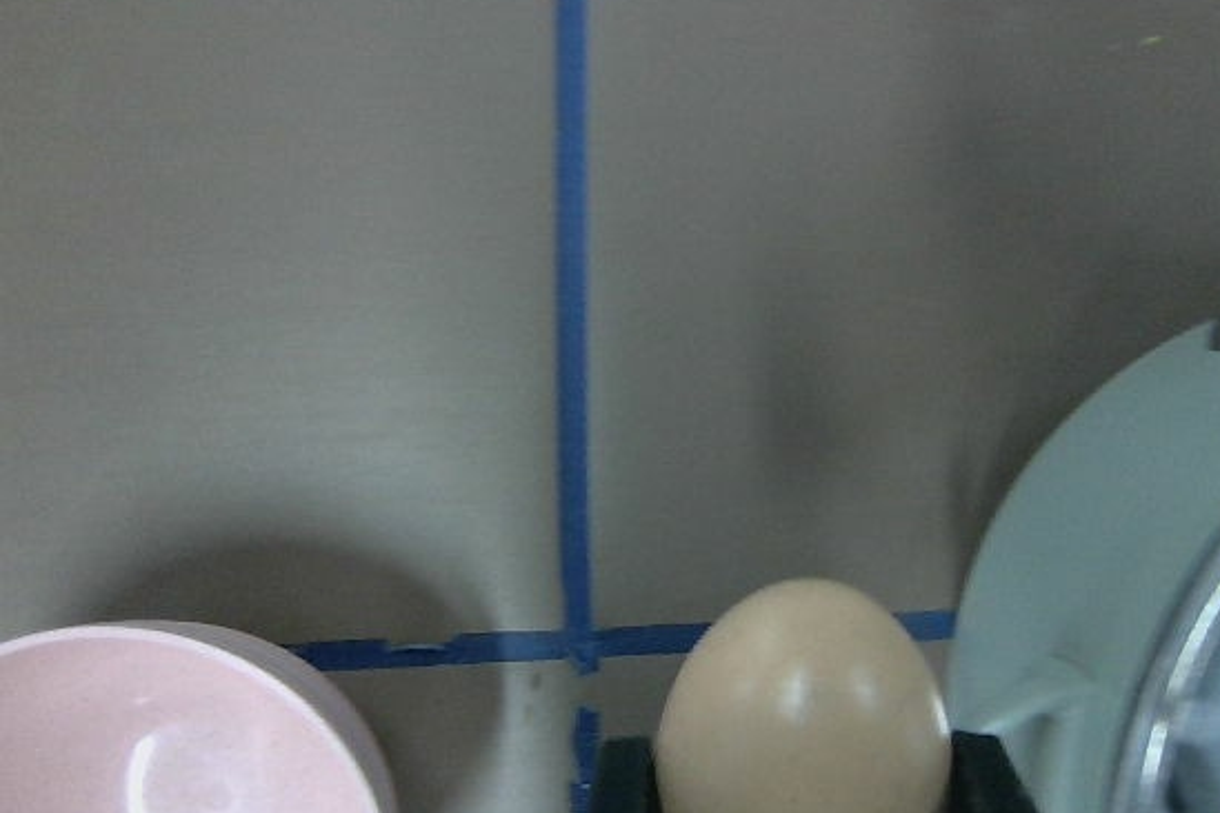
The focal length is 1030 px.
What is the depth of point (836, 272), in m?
0.337
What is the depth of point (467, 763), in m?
0.337
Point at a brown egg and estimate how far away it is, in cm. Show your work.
Location: (803, 738)
Edge pixels: (658, 770), (947, 770)
Apparent span = 947 - 658 = 289 px
Physical span ≈ 4.1 cm
Distance from the camera = focal length * physical span / apparent span = 1030 * 4.1 / 289 = 14.6 cm
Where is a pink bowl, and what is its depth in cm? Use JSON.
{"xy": [201, 796], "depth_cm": 31.9}
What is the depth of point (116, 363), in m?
0.325
